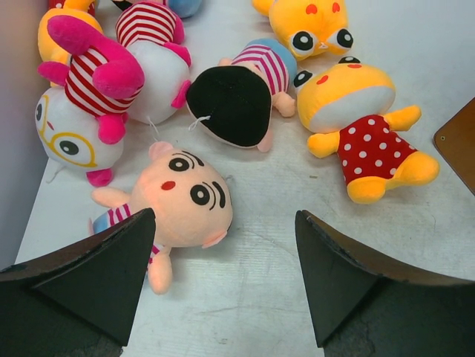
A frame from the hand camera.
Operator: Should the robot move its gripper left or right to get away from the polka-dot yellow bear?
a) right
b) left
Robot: b)
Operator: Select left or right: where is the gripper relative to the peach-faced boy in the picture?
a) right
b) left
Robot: a)
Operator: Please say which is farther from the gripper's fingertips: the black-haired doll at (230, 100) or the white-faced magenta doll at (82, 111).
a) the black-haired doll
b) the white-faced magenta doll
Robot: b)
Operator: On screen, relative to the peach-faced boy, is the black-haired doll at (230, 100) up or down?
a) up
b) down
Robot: a)
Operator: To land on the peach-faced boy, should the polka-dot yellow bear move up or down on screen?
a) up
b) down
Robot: b)
